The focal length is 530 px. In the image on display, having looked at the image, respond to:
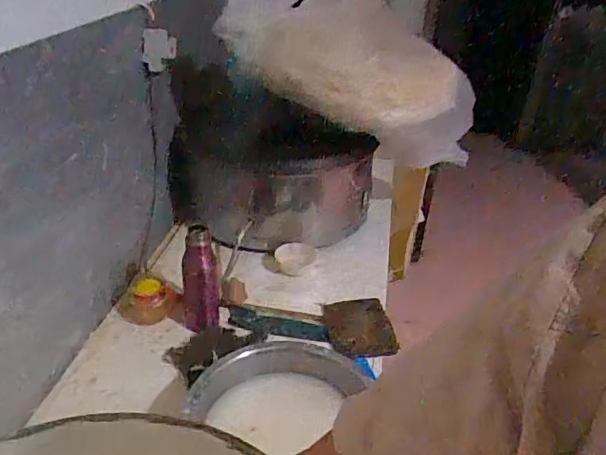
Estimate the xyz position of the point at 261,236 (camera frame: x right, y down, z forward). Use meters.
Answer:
(-0.117, 0.026, 1.482)

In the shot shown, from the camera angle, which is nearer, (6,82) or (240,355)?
(6,82)

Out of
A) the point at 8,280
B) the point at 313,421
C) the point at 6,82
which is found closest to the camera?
the point at 6,82

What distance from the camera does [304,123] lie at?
1.239m

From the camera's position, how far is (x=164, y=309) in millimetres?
1230

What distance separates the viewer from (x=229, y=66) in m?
1.170

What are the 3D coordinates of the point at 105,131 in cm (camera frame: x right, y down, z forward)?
(-40.3, -19.6, 108.0)

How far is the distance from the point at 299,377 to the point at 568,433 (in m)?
0.817

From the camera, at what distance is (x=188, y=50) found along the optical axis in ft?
3.822

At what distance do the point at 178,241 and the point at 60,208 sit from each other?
333 millimetres

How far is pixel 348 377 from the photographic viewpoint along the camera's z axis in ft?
3.299

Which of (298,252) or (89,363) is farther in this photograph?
(298,252)

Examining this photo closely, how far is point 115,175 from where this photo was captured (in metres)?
1.197

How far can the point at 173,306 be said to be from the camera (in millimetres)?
1235

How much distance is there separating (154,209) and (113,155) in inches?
8.45

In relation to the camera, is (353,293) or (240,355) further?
(353,293)

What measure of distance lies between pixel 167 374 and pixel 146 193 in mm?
438

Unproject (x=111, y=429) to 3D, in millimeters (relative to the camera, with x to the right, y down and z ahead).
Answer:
(-230, 243, 638)

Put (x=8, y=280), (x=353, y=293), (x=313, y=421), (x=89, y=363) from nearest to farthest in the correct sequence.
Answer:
(x=8, y=280) < (x=313, y=421) < (x=89, y=363) < (x=353, y=293)

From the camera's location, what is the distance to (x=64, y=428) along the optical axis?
24.90 inches

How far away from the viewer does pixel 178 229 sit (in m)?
1.386

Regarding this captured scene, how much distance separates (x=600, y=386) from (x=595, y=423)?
1.7 cm

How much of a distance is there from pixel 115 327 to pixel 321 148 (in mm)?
647
